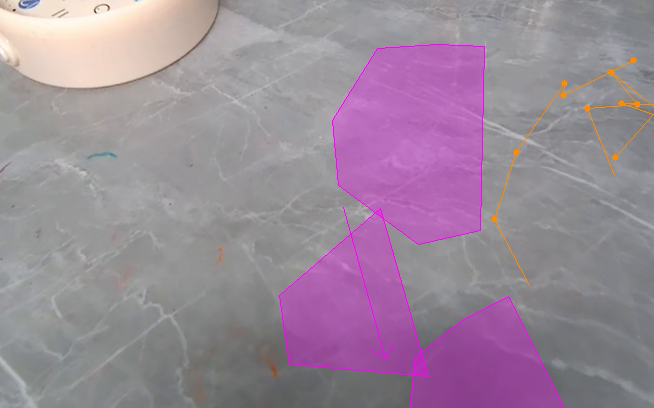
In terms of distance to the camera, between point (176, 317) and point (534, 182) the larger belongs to point (534, 182).
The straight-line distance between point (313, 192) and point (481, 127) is 8.5 cm.
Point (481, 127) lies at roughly 24.8 cm from the camera.
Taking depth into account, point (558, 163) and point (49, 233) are 21.6 cm apart.
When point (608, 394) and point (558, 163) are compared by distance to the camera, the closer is point (608, 394).
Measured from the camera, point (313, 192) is 22.5 cm away.
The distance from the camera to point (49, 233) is 21.0 cm.
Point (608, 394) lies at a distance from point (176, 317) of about 14.5 cm.
